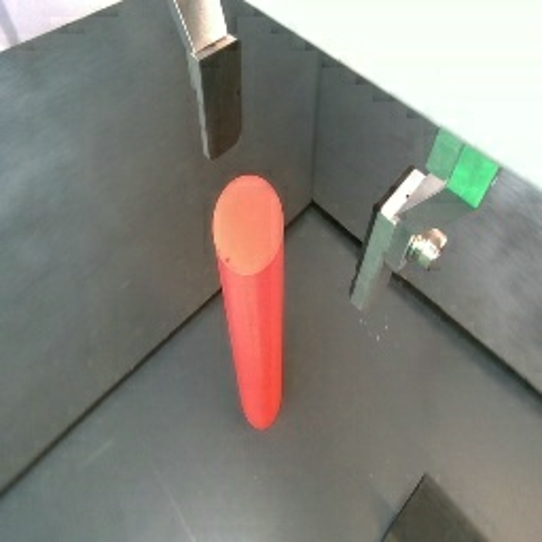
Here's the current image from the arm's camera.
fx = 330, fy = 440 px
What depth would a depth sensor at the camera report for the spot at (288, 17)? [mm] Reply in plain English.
Around 81 millimeters.

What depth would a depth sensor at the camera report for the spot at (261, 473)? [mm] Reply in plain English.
Around 252 millimeters.

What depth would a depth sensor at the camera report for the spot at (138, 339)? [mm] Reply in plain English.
Around 290 millimeters.

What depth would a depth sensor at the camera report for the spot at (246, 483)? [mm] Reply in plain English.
Around 248 millimeters.

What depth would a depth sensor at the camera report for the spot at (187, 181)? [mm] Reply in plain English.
Around 309 millimeters.

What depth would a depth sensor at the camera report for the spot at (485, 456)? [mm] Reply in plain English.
Around 250 millimeters.

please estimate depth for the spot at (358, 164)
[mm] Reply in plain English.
The depth is 353 millimeters.

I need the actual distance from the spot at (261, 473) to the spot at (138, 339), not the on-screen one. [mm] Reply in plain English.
Straight line: 135 millimeters.

